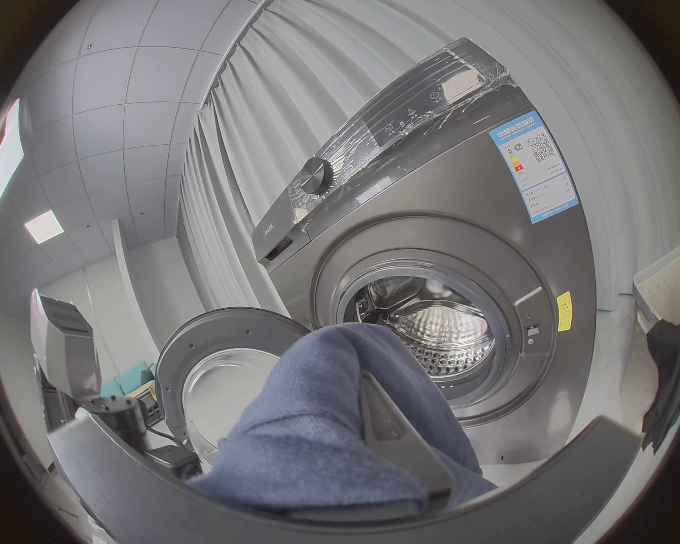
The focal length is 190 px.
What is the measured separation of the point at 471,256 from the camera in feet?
0.655

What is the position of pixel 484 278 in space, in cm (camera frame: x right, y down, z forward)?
(18.4, 0.8, 19.9)

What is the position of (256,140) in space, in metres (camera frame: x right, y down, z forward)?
(-0.557, -0.873, 1.015)

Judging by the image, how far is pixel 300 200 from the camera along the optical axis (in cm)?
31.2

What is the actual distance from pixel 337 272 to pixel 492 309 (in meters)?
0.254

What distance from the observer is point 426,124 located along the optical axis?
0.526 feet

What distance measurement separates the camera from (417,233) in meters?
0.231

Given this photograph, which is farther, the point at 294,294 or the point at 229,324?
the point at 294,294

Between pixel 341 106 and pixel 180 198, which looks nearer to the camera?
pixel 341 106

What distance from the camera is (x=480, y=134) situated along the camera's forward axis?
0.454ft

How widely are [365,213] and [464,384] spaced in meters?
0.374

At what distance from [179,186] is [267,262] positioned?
10.284 ft

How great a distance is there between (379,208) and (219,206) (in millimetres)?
1476

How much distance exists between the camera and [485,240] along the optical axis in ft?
0.593

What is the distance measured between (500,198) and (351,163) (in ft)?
0.622

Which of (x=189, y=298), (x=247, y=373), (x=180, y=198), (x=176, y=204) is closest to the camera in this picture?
(x=247, y=373)

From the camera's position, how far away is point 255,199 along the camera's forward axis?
117.2 centimetres

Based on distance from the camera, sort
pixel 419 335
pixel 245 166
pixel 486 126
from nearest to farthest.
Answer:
pixel 486 126, pixel 419 335, pixel 245 166

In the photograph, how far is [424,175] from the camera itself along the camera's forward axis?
0.193 meters

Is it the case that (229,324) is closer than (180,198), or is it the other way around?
(229,324)

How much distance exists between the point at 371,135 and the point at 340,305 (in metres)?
0.289

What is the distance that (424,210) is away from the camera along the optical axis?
21.0cm

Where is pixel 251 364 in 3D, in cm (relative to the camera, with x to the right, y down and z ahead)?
(-18.1, 19.0, 33.6)
